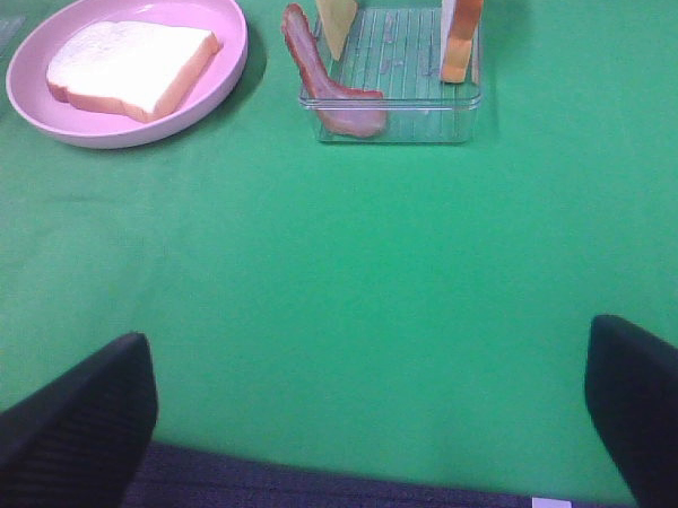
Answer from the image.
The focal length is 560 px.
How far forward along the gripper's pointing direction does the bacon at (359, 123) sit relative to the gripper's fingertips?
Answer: That'd be 31.8 cm.
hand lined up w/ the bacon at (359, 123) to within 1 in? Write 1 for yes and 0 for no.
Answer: 1
